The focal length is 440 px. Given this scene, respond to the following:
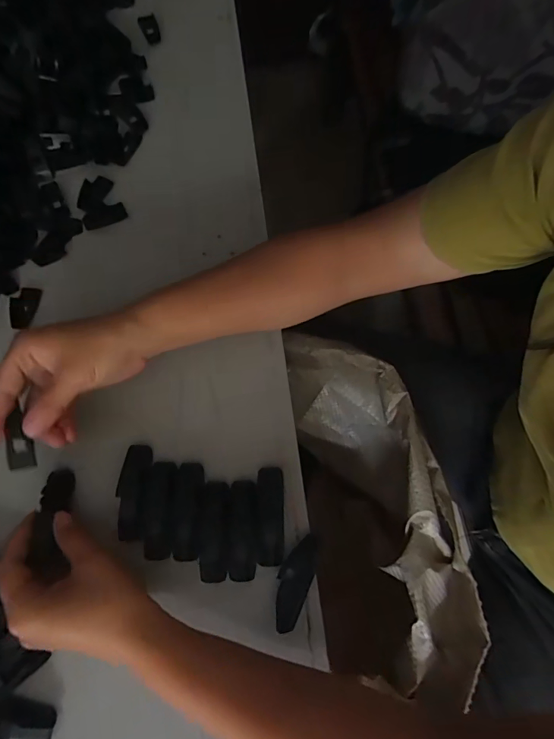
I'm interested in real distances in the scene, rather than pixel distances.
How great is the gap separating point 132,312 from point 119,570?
0.612 ft

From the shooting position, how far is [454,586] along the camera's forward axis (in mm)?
447

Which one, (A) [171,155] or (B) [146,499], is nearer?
(B) [146,499]

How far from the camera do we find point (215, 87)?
0.493 metres

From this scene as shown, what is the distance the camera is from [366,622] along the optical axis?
0.508m

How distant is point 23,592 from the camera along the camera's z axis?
28.7 centimetres

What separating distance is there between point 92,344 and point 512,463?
41.6cm

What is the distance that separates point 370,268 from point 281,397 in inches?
5.27

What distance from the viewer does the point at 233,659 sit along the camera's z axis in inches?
11.30

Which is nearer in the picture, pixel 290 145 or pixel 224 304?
pixel 224 304

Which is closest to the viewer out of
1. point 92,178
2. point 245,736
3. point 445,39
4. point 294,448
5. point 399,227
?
point 245,736

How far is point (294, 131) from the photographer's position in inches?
44.48

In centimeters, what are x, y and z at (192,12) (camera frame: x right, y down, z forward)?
(-9.7, -41.0, 51.0)

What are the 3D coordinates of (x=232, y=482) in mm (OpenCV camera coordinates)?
(-37, 94, 367)

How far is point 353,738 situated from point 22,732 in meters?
0.229

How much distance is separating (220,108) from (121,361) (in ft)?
1.068

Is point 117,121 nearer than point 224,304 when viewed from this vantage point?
No

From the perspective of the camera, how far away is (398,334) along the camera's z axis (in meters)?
0.607

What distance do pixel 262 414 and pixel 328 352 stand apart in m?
0.114

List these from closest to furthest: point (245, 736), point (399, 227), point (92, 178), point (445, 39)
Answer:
point (245, 736) < point (399, 227) < point (92, 178) < point (445, 39)

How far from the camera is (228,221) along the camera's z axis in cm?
44.1

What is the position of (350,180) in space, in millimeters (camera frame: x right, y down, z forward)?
(200, -510, 1201)

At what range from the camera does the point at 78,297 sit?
41.3cm
